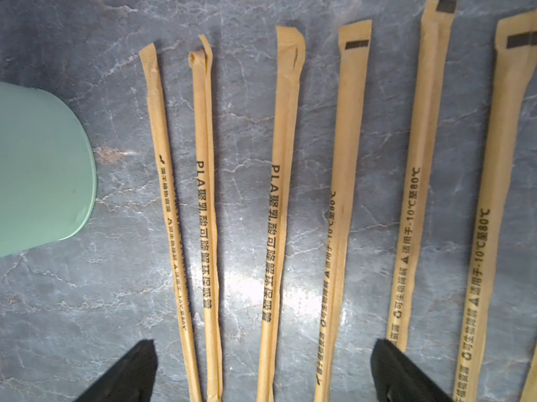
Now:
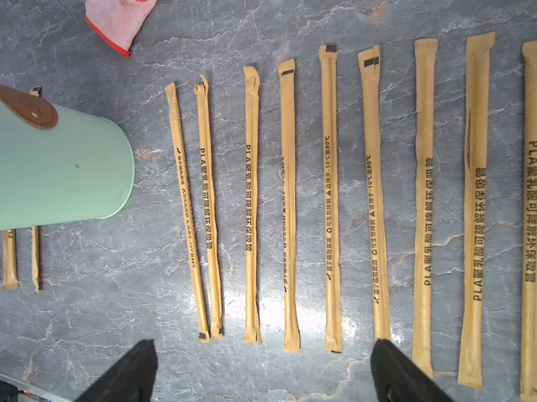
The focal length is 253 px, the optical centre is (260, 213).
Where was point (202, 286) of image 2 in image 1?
[195, 352]
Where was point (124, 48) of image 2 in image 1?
out of view
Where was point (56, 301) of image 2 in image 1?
[2, 333]
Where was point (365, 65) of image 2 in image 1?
[510, 44]
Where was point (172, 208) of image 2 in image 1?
[153, 241]
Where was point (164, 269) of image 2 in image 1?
[142, 320]
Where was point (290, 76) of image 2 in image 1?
[361, 51]
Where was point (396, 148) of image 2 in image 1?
[535, 201]
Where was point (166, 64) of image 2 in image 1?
[141, 8]
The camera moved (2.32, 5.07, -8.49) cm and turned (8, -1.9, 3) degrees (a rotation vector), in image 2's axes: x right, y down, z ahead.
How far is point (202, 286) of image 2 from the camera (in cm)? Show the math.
In image 1: (195, 352)
Lens distortion: small, but non-square pixels can throw off triangulation
Depth ≈ 25.3 cm
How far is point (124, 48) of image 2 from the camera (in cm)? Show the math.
In image 1: out of view, so can't triangulate
Depth ≈ 25.2 cm
